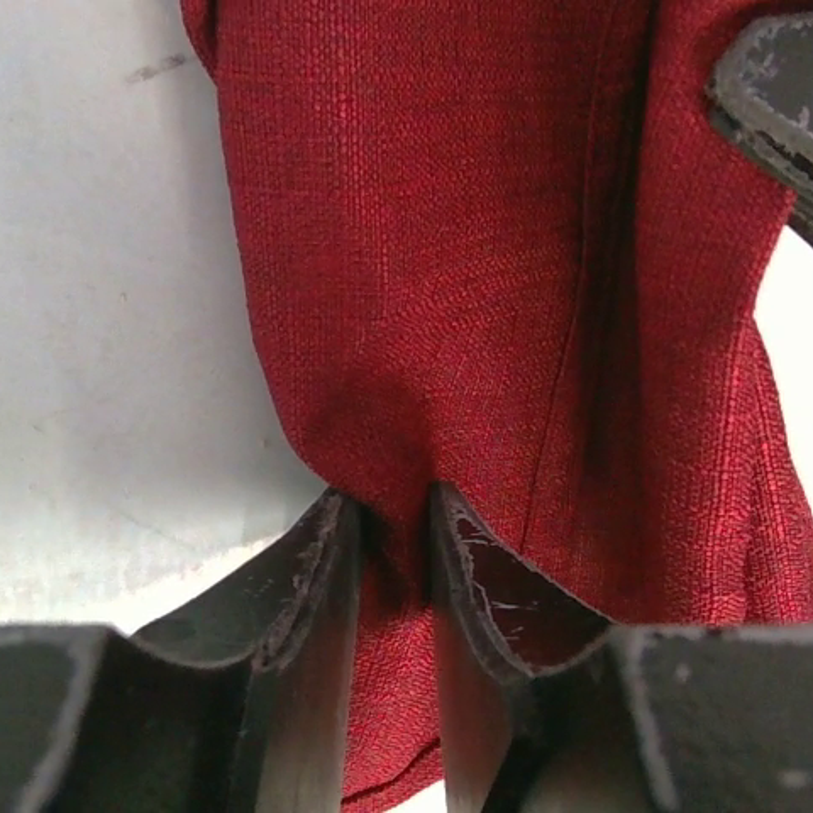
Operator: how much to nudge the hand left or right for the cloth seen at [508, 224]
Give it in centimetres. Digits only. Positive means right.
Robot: +2.3
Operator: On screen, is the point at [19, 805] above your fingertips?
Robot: no
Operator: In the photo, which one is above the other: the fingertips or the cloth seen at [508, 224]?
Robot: the cloth seen at [508, 224]
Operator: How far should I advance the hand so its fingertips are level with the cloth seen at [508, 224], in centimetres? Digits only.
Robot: 3.2
